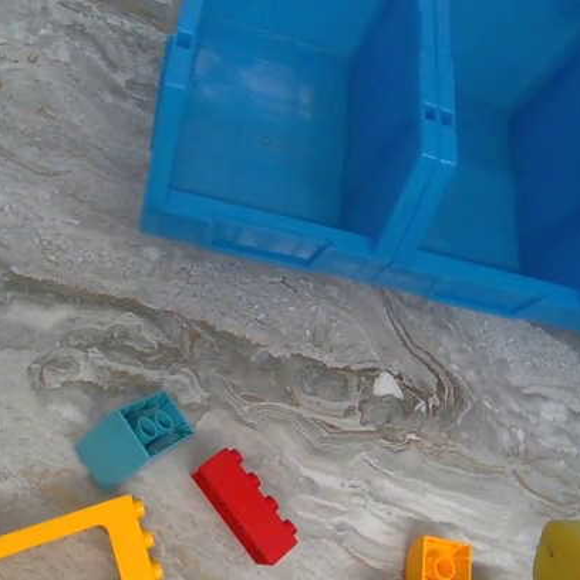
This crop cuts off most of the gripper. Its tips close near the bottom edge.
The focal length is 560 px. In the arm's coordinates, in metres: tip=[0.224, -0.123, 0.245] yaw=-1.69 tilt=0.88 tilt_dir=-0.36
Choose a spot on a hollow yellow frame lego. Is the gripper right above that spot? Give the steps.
Hollow yellow frame lego: at (118, 515)
Spot straight below the gripper: (147, 566)
Offset right in the image ~ -0.016 m
Offset up in the image ~ 0.024 m
Image right, in the arm's axes = (cos(yaw), sin(yaw)) = (cos(-1.69), sin(-1.69)) = (-0.119, -0.993)
Image up, in the arm's axes = (-sin(yaw), cos(yaw)) = (0.993, -0.119)
Move = offset right * image right + offset up * image up = -0.016 * (-0.119, -0.993) + 0.024 * (0.993, -0.119) = (0.026, 0.013) m
Goal = tip + move = (0.224, -0.123) + (0.026, 0.013) = (0.250, -0.110) m
Length of the move = sqrt(0.026**2 + 0.013**2) = 0.029 m
Lined up (within 0.02 m)? 0.029 >= 0.02, so no
